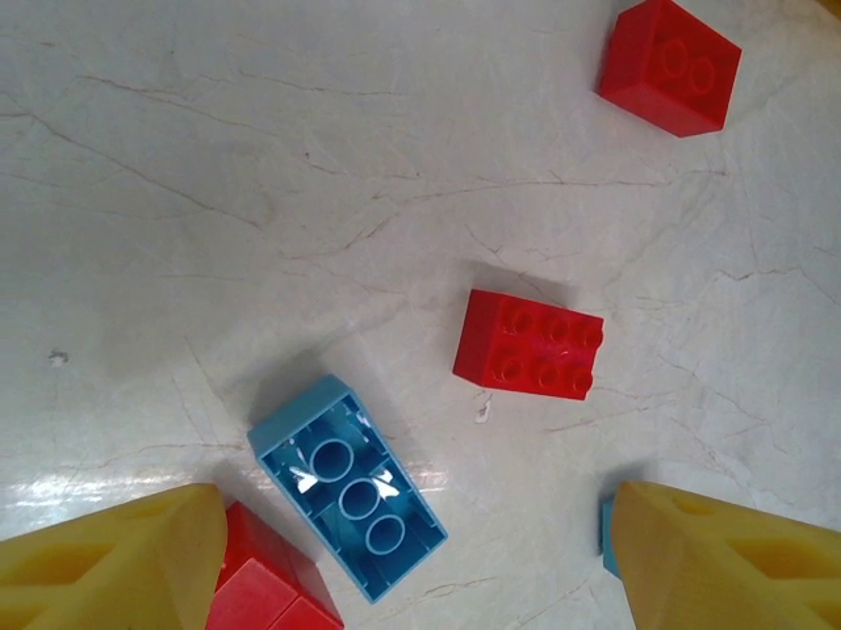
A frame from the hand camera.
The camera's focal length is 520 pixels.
Query: Euclidean distance, fingertips → the upturned blue brick near <348, 487>?
Result: Close to 2.7 in.
